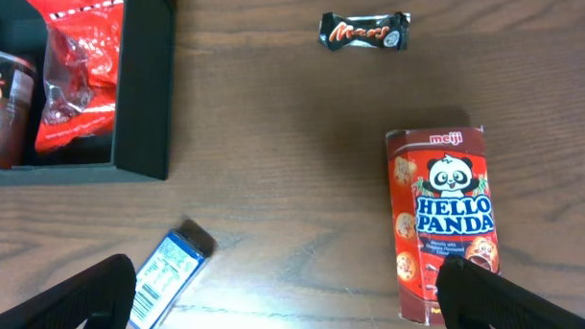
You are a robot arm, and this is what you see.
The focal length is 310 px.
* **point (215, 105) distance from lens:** 0.30m
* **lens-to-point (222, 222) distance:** 0.28m
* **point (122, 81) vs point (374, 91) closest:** point (122, 81)
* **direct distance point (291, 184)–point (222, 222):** 0.07m
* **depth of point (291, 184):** 0.28m
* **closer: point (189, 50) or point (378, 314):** point (378, 314)
